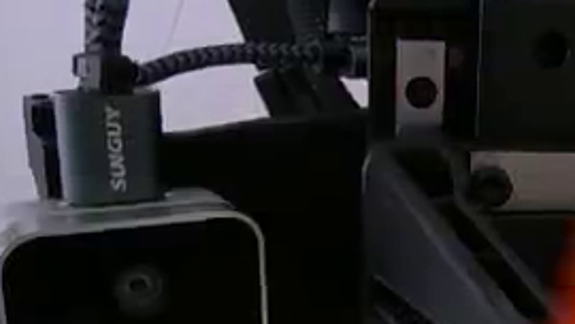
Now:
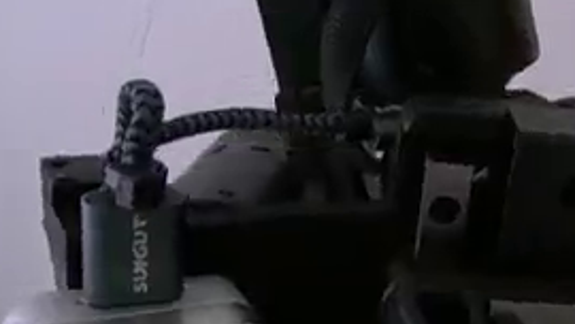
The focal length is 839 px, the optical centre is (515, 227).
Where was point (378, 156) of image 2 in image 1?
moved
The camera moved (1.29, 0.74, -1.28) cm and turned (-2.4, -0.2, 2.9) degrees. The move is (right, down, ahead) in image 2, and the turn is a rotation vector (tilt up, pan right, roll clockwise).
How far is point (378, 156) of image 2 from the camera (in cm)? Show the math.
In image 1: it moved, so can't triangulate
Estimated depth: about 19.4 cm
